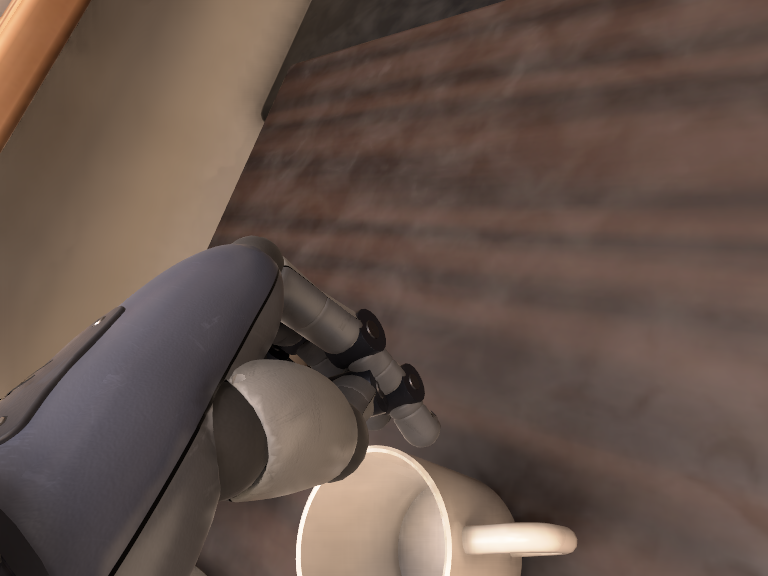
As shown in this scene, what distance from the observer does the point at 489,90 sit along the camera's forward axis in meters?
0.421

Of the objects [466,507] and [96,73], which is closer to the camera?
[466,507]

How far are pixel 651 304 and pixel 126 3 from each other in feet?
2.193

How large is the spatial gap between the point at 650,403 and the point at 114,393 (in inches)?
10.11

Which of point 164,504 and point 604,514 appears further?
point 604,514

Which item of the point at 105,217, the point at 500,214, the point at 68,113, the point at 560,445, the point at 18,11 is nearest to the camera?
the point at 560,445

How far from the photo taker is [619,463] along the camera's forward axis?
0.847ft

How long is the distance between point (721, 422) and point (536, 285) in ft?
0.403

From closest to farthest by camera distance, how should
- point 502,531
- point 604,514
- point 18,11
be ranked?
1. point 502,531
2. point 604,514
3. point 18,11

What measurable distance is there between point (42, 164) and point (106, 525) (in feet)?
2.060

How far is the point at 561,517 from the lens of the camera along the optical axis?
0.264 m

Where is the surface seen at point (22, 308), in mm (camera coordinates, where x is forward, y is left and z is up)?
(565, 398, -23)

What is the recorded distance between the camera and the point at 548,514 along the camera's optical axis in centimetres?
26.8

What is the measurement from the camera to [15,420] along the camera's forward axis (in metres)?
0.077

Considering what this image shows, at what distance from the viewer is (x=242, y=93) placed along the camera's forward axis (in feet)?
2.455

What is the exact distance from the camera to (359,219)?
1.476ft

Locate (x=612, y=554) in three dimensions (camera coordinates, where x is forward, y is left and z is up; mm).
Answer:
(245, -109, -127)

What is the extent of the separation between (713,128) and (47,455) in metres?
0.351

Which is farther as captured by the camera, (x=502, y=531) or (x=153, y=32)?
(x=153, y=32)

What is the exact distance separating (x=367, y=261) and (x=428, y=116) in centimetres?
14.3

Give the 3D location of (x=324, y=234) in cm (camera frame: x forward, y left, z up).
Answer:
(47.0, 5.5, 4.9)

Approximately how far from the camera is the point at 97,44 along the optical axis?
1.963 feet

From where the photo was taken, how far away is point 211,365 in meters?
0.096
